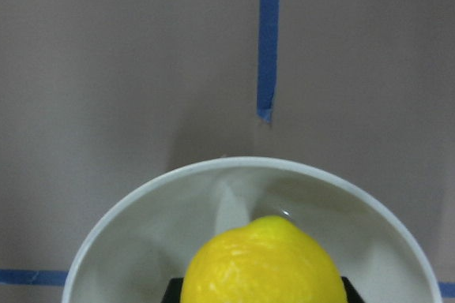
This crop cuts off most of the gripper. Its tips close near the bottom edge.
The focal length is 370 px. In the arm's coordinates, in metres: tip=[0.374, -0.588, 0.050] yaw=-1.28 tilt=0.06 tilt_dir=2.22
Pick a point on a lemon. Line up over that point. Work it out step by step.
Lemon: at (263, 289)
Where the gripper would land: (257, 295)
Offset right in the picture ≈ 0.002 m
Offset up in the picture ≈ 0.019 m
Picture right, in the arm's axes = (cos(yaw), sin(yaw)) = (cos(-1.28), sin(-1.28)) = (0.287, -0.958)
Picture up, in the arm's axes = (-sin(yaw), cos(yaw)) = (0.958, 0.287)
Move = offset right × picture right + offset up × picture up = 0.002 × (0.287, -0.958) + 0.019 × (0.958, 0.287) = (0.019, 0.004) m
Target = tip + move = (0.374, -0.588) + (0.019, 0.004) = (0.393, -0.584) m
Length of the move = √(0.019² + 0.004²) = 0.019 m
Lined up before moving (within 0.02 m)? 0.019 < 0.02, so yes
